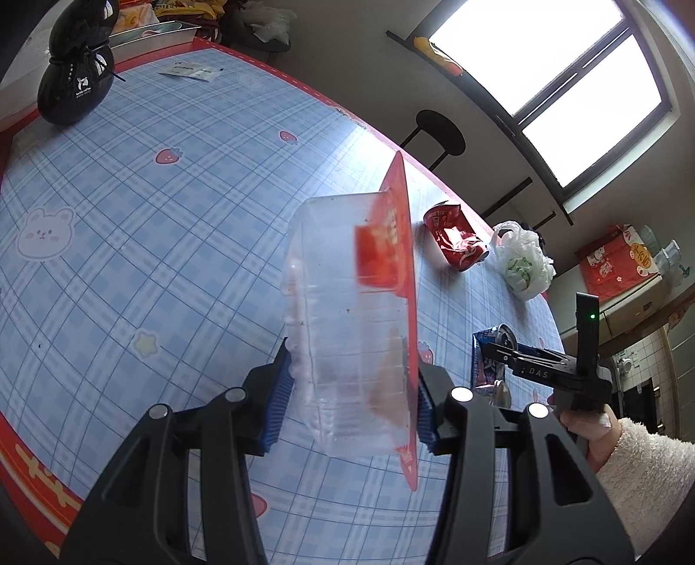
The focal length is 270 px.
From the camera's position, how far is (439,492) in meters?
0.18

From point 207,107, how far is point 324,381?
34.6 centimetres

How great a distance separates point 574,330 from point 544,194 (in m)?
0.88

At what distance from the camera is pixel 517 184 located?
121.3 cm

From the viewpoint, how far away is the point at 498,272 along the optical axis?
46.5 cm

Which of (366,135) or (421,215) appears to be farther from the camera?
(366,135)

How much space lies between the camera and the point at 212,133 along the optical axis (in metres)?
0.24

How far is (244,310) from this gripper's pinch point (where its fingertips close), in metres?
0.09

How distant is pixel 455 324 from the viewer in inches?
11.98

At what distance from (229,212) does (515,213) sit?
1641 mm

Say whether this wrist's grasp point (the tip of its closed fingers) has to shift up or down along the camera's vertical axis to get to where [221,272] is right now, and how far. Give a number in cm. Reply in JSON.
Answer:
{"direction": "up", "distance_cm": 3.9}

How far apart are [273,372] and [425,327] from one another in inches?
8.48

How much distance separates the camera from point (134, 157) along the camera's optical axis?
0.17 meters

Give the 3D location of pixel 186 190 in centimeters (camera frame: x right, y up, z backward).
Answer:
(-14.0, 7.7, -19.2)

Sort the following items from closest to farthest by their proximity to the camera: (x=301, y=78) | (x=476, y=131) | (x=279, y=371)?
(x=279, y=371) < (x=301, y=78) < (x=476, y=131)

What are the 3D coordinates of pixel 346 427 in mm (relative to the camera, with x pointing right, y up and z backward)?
(-1, -55, -89)

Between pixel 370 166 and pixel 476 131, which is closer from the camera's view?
pixel 370 166

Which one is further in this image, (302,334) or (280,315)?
(280,315)

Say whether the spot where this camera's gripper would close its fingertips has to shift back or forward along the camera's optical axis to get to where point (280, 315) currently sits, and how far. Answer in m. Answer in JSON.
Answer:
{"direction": "forward", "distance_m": 0.061}

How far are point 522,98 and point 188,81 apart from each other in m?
1.49

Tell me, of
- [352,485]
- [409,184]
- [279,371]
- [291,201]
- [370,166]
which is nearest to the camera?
[279,371]

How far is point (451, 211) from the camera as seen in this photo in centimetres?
34.8

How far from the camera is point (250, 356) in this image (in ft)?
0.54

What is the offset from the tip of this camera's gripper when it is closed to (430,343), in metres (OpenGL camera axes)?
(0.086, -0.032, -0.135)

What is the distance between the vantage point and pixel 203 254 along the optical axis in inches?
7.00

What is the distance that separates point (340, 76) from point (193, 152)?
3.436 ft

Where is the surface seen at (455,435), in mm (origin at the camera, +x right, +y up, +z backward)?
(30, -43, -61)
